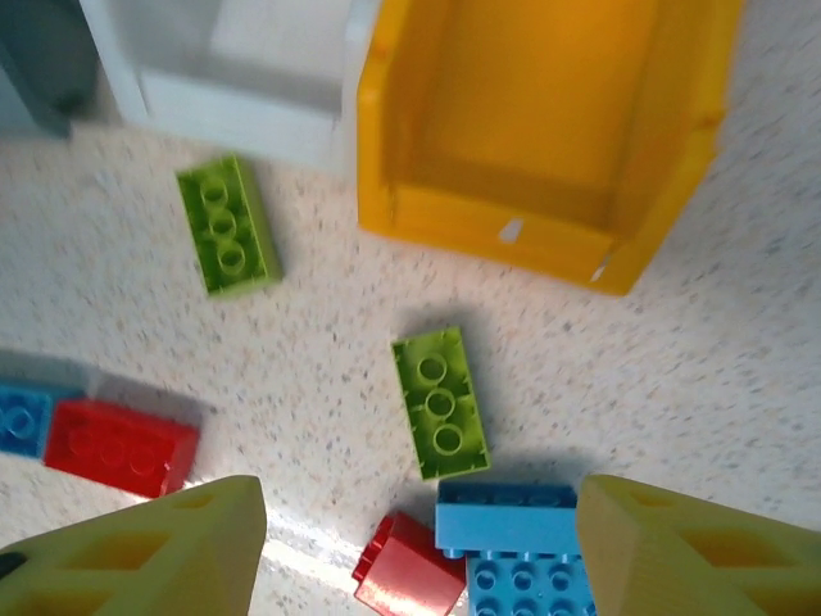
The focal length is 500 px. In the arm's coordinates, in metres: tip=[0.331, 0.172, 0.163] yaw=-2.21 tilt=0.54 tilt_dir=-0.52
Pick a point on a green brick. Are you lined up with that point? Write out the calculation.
Green brick: pixel (431, 362)
Where the gripper would land: (441, 414)
Offset right in the picture ≈ -0.003 m
Offset up in the picture ≈ 0.023 m
Picture right, in the arm's axes = (cos(yaw), sin(yaw)) = (cos(-2.21), sin(-2.21)) = (-0.597, -0.803)
Picture up, in the arm's axes = (-sin(yaw), cos(yaw)) = (0.803, -0.597)
Move = offset right × picture right + offset up × picture up = -0.003 × (-0.597, -0.803) + 0.023 × (0.803, -0.597) = (0.020, -0.011) m
Goal = tip + move = (0.331, 0.172) + (0.020, -0.011) = (0.351, 0.161) m
Length of the move = √(0.020² + (-0.011)²) = 0.023 m
Lined up (within 0.02 m)? 0.023 ≥ 0.02, so no
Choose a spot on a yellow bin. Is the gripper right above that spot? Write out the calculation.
Yellow bin: pixel (536, 134)
Where the gripper would land: (441, 414)
Offset right in the picture ≈ 0.050 m
Offset up in the picture ≈ 0.133 m
Picture right, in the arm's axes = (cos(yaw), sin(yaw)) = (cos(-2.21), sin(-2.21)) = (-0.597, -0.803)
Picture up, in the arm's axes = (-sin(yaw), cos(yaw)) = (0.803, -0.597)
Move = offset right × picture right + offset up × picture up = 0.050 × (-0.597, -0.803) + 0.133 × (0.803, -0.597) = (0.077, -0.120) m
Goal = tip + move = (0.331, 0.172) + (0.077, -0.120) = (0.408, 0.052) m
Length of the move = √(0.077² + (-0.120)²) = 0.143 m
Lined up (within 0.02 m)? 0.143 ≥ 0.02, so no
